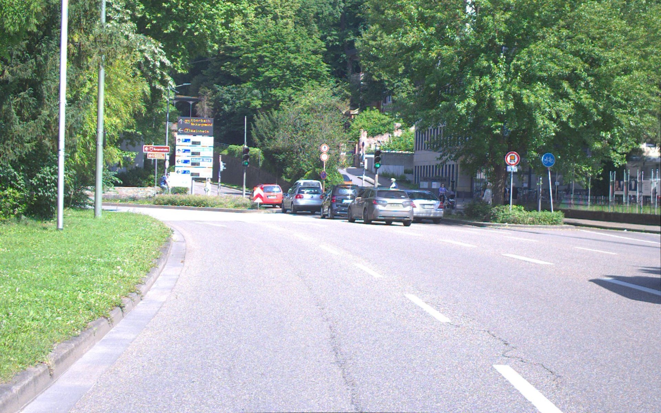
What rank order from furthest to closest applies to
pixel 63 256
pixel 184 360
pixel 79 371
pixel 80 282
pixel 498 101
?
pixel 498 101
pixel 63 256
pixel 80 282
pixel 184 360
pixel 79 371

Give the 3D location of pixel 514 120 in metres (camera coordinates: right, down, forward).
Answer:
(8.05, -3.51, 50.99)

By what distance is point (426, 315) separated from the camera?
44.2 feet

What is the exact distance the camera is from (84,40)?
31.3m

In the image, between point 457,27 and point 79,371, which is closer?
point 79,371

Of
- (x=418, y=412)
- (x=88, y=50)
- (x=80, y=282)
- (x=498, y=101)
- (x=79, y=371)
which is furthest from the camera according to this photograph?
(x=498, y=101)

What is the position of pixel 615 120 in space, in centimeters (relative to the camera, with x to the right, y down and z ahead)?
(1278, -363, 5253)

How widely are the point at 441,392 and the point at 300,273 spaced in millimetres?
10531

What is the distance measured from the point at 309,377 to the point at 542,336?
3.44 metres

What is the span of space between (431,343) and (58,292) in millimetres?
4664

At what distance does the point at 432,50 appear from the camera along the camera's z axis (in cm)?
5191

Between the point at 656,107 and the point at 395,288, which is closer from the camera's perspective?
the point at 395,288

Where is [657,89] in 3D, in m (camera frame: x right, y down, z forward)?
(14.22, -4.86, 51.00)

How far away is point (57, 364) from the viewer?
876cm

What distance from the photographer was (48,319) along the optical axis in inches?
418

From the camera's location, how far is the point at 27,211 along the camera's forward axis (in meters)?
29.9

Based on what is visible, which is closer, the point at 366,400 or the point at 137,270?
the point at 366,400

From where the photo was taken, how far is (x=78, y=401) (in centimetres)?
821

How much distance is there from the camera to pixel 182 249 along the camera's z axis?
25125mm

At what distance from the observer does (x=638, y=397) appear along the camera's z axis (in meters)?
8.44

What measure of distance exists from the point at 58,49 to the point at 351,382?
71.5 feet

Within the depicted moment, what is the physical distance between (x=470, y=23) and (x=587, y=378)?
41479 mm

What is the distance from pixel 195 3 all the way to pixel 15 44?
58423 mm
